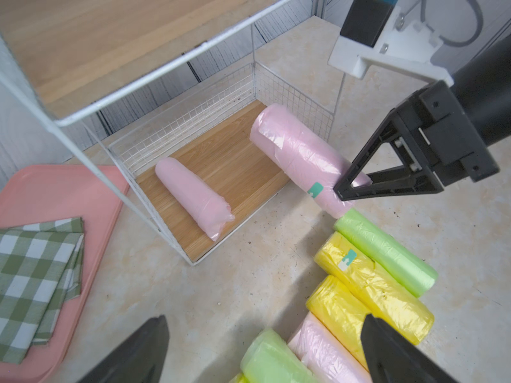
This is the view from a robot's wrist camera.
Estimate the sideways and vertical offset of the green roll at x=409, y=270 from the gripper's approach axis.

18.0 centimeters to the right, 9.6 centimeters down.

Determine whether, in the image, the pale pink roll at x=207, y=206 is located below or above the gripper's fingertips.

Above.

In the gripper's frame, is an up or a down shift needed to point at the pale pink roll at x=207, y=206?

Down.

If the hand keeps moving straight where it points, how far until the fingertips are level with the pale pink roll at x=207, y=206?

Around 19.8 centimeters.

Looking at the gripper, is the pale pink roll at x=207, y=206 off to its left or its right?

Left.

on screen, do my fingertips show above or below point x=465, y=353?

Above.

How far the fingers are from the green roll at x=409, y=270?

Around 24.4 centimeters.

